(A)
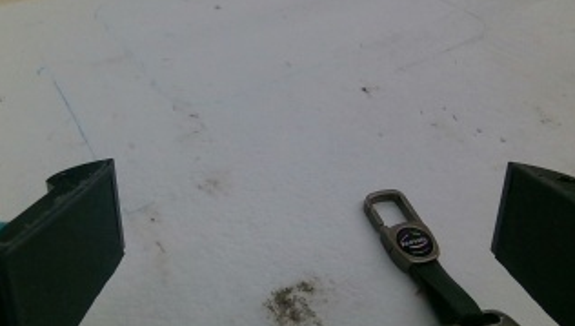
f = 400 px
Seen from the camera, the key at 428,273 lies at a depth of 168 millimetres.
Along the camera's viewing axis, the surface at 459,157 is 230 millimetres out.
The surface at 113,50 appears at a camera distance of 279 millimetres.
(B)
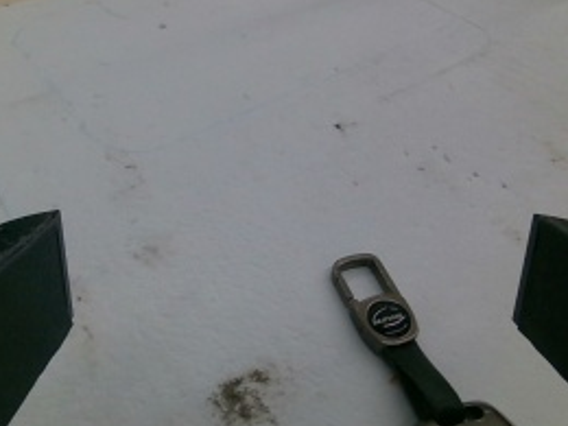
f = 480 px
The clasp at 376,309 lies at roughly 182 millimetres from the camera.
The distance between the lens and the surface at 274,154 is 247 millimetres.
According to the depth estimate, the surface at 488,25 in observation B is 361 millimetres from the camera.
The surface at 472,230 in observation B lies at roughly 224 millimetres from the camera.
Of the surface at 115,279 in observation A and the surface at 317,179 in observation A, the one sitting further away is the surface at 317,179 in observation A.
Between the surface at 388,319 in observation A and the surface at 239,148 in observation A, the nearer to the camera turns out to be the surface at 388,319 in observation A.
